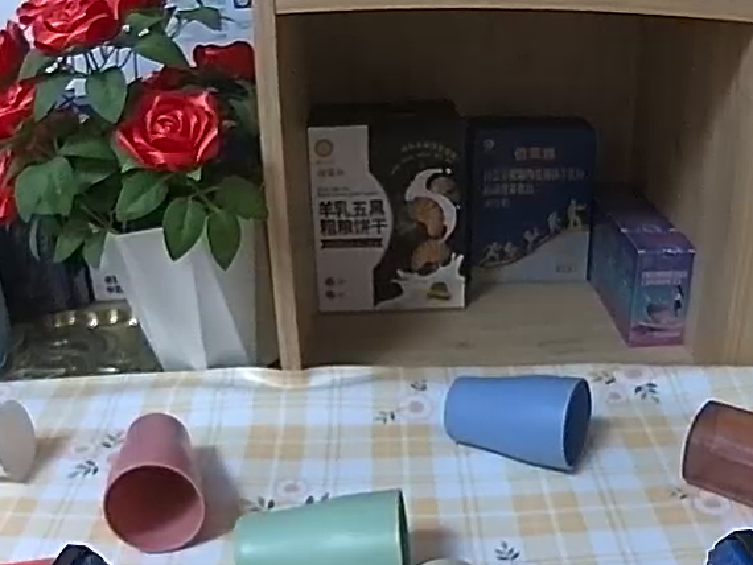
(1) Suppose someone exchanges the positions of the brown cup at (749, 456) and the blue cup at (537, 420); where would the brown cup at (749, 456) sit relative to the blue cup at (537, 420) in the photo, right or left? Format: JSON
Solution: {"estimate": "left"}
(2) If this photo were flipped left-to-right, would the brown cup at (749, 456) be to the right or left of the green cup at (338, 551)? Format: JSON
Solution: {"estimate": "left"}
(3) If sunlight bounced off a mirror at the blue cup at (537, 420) and landed on the green cup at (338, 551), which way in the frame would the reflected light travel, right or left? Format: JSON
Solution: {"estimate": "left"}
